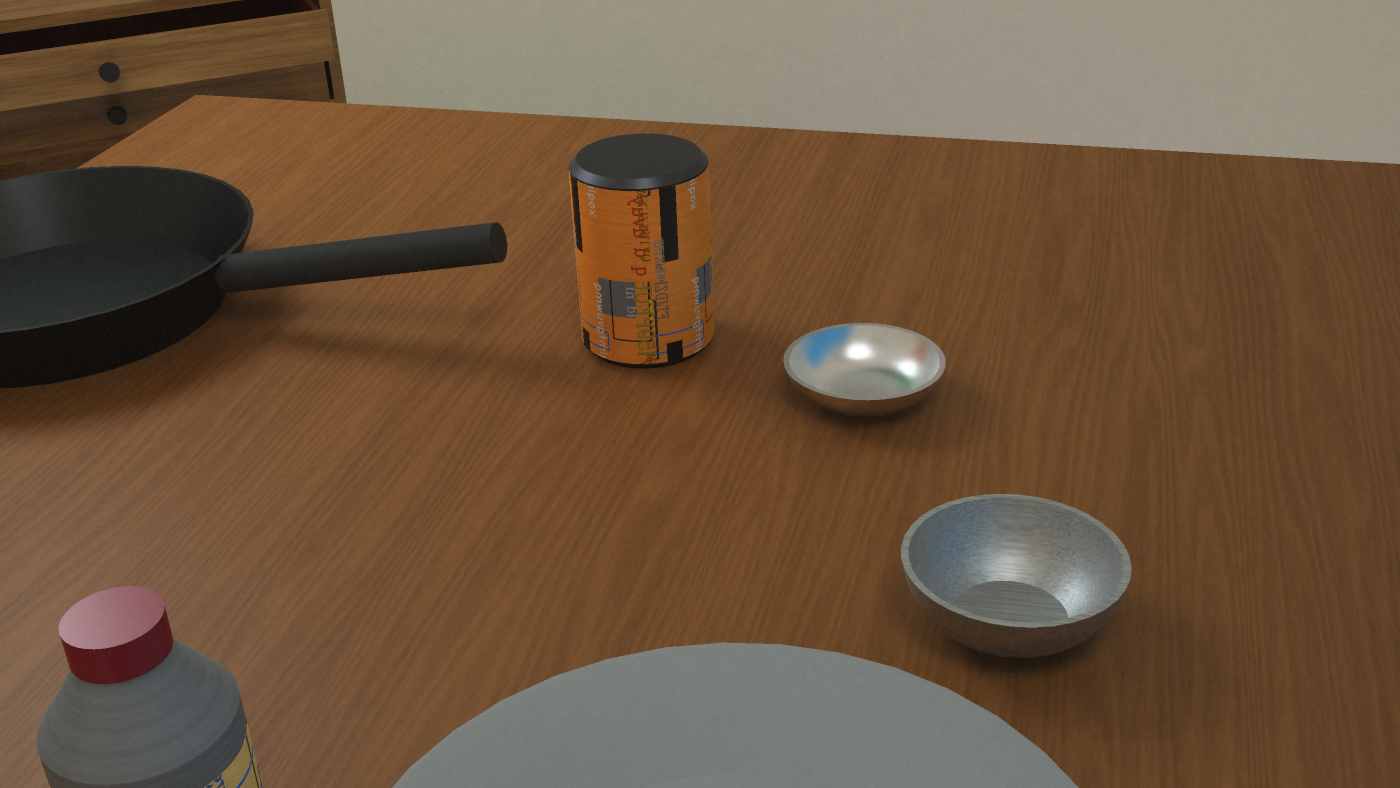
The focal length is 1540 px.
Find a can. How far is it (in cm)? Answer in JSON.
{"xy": [643, 249], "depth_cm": 79.5}
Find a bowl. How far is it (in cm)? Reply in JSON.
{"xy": [1015, 573], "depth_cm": 65.4}
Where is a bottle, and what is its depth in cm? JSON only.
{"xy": [141, 704], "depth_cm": 45.1}
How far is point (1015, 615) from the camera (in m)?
0.632
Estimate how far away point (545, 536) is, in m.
0.700
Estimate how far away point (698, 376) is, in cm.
82.5
